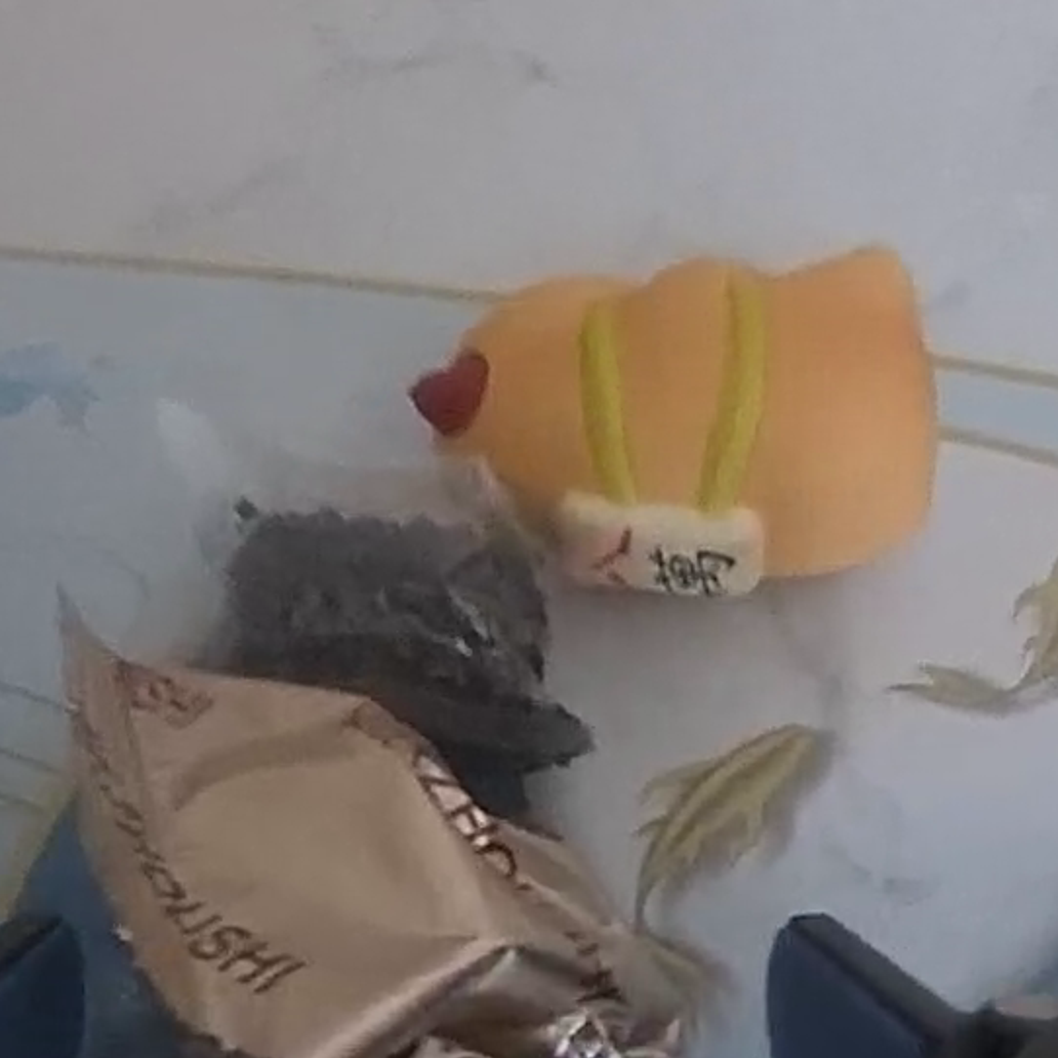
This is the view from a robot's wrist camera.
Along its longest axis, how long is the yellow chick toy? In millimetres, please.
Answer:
64
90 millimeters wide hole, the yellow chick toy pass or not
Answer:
Yes.
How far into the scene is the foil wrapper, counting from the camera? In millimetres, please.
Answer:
119
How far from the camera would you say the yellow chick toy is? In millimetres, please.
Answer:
193
